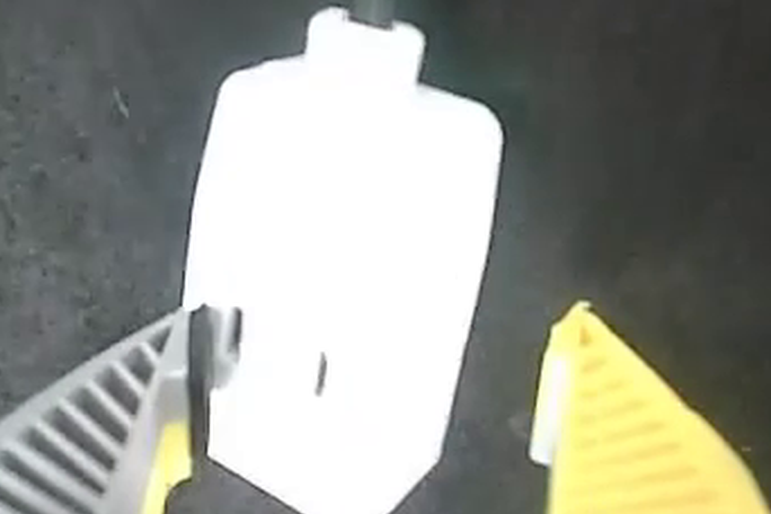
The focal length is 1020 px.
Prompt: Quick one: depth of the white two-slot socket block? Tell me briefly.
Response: The z-distance from the camera to the white two-slot socket block is 10.7 cm.

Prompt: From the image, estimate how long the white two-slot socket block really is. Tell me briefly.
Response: The object referred to as the white two-slot socket block is roughly 5.3 cm long.

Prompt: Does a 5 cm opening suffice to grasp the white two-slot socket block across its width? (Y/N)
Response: Y

